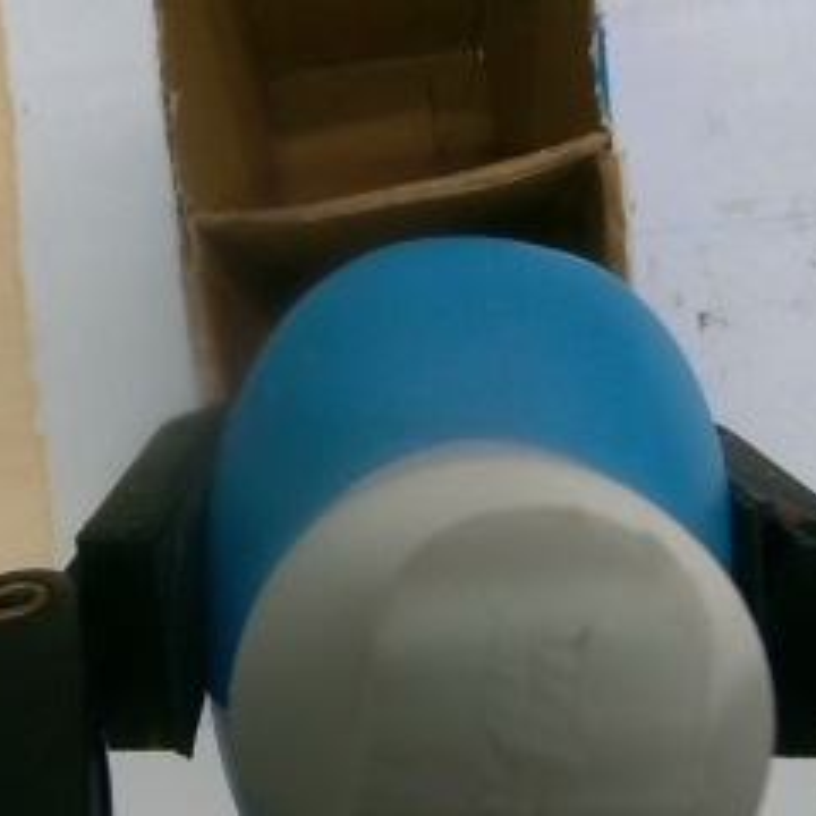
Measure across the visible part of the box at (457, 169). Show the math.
True size ~ 9.7 cm
Opposite edges: (179, 201), (611, 152)
Size in pixels = sqrt((611 - 179)**2 + (201 - 152)**2) = 435 px
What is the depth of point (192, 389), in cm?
32.9
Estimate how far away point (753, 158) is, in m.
0.32
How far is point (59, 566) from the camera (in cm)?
34.2
